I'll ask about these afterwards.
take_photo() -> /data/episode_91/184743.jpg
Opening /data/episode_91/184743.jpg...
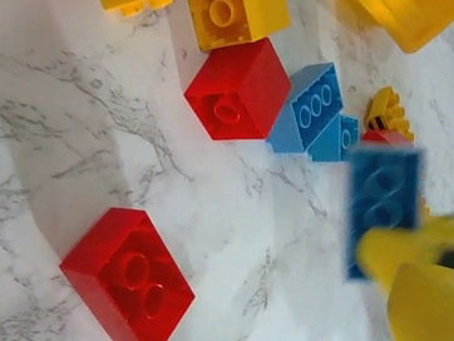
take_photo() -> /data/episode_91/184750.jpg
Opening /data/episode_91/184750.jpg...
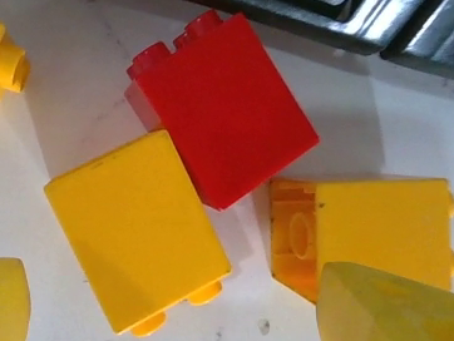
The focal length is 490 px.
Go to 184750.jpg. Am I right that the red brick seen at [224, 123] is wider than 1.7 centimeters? Yes.
